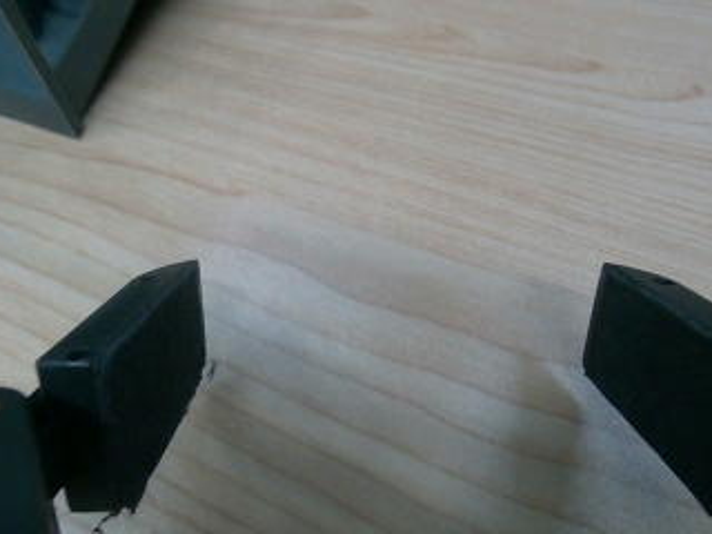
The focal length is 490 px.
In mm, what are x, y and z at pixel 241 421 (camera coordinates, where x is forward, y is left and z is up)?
(102, 24, -33)

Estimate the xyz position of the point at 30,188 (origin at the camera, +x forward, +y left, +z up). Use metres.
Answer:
(0.133, 0.091, 0.022)

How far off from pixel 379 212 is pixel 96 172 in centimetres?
8.2

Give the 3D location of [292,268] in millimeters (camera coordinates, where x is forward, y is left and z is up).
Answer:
(122, 16, 0)

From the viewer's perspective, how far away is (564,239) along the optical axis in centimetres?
12.8

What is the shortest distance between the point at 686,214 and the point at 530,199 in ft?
0.14

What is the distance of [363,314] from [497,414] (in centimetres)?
3.7

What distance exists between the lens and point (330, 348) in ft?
0.36

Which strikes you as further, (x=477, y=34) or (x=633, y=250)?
(x=477, y=34)

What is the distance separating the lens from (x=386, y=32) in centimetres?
17.3

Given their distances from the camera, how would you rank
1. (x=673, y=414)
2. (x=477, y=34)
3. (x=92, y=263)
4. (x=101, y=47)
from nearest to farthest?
(x=673, y=414), (x=92, y=263), (x=101, y=47), (x=477, y=34)

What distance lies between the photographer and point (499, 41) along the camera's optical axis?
0.564 ft

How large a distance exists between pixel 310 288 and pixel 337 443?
37 mm

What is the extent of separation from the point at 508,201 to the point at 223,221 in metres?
0.08

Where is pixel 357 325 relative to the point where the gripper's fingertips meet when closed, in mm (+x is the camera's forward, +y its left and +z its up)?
(1, 6, -7)

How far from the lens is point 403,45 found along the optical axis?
0.556ft

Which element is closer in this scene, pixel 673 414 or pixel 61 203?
pixel 673 414

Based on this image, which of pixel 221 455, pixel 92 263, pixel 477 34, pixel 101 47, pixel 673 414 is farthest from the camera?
pixel 477 34

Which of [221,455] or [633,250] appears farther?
[633,250]

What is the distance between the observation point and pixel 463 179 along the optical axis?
0.453 feet

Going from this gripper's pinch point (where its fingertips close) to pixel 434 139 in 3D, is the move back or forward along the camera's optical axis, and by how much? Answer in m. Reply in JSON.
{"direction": "forward", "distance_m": 0.034}

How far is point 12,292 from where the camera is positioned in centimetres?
11.6

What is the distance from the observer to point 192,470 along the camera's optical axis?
0.317 feet

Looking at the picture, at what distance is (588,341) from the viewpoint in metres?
0.11

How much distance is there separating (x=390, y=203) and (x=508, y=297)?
0.04 meters

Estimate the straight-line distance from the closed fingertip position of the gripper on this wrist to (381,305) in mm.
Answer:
5

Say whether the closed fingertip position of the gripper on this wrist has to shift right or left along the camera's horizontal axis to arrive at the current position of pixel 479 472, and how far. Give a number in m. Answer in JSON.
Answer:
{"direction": "right", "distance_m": 0.018}
